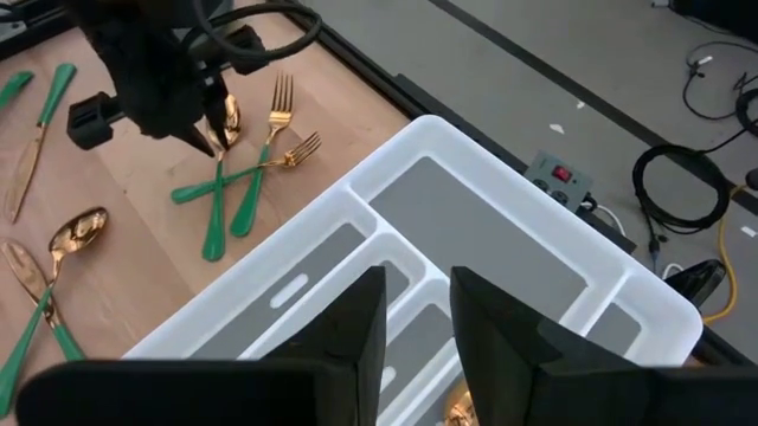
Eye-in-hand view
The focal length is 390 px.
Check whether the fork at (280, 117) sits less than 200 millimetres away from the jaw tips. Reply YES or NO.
NO
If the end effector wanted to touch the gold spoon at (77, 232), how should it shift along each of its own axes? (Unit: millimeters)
left by 324 millimetres, down by 99 millimetres, forward by 265 millimetres
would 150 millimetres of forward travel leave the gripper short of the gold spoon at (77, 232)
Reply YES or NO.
YES
